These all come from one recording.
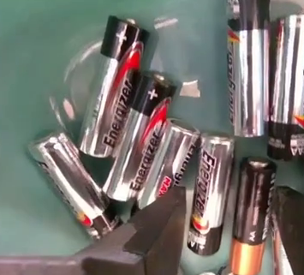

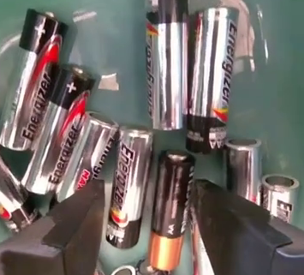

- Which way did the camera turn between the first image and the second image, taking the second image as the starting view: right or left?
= left
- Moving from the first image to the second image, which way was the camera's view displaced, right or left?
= right
